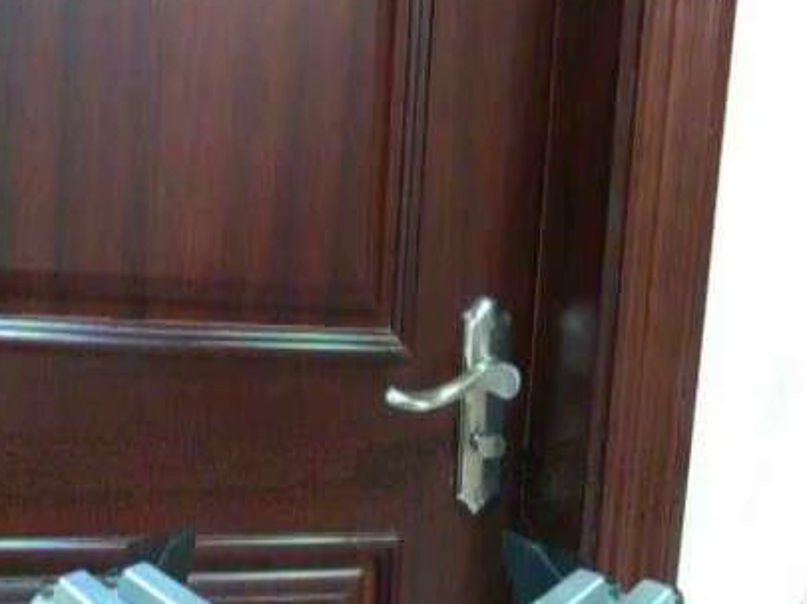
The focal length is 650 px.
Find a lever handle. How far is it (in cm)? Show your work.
Pixel: (497, 379)
Edge pixels: (384, 397), (520, 377)
Span in pixels = √((520 - 384)² + (397 - 377)²) = 137 px
Actual span ≈ 11.4 cm
Distance = focal length × actual span / span in pixels = 650 × 11.4 / 137 = 54.1 cm
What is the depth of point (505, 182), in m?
0.57
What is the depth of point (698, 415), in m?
0.53
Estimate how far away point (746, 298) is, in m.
0.52
